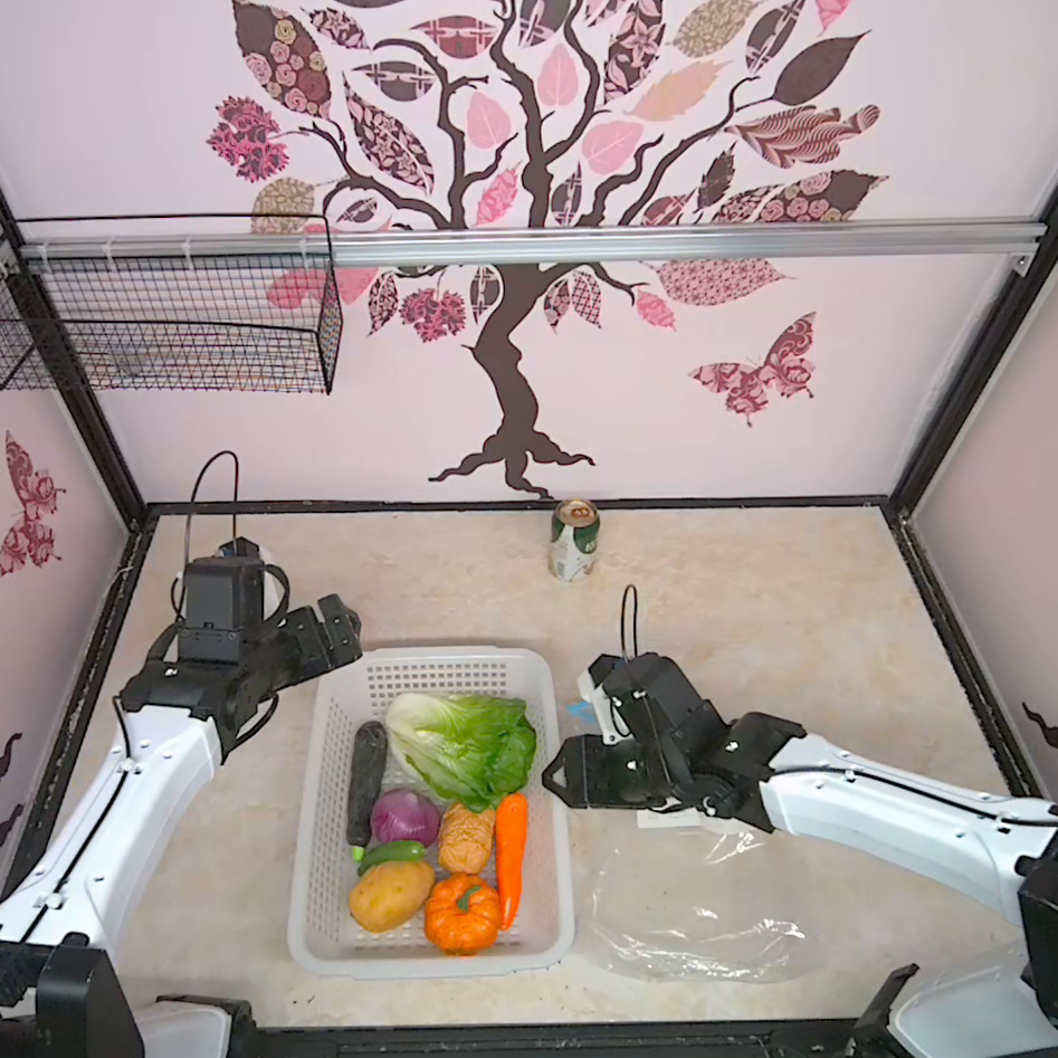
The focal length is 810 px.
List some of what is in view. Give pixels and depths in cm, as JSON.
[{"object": "green beverage can", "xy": [573, 539], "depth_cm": 106.8}]
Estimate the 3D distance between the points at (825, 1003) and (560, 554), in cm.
59.1
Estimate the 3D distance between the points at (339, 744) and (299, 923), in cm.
21.4
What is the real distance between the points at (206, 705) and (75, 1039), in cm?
22.4
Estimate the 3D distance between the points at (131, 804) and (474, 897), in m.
0.419
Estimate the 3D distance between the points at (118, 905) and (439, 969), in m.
0.448
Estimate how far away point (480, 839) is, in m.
0.859
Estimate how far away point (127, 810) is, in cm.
49.5
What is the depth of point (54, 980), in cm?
40.2
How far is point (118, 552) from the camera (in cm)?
125.2
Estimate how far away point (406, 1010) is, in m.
0.808
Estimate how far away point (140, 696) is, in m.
0.574
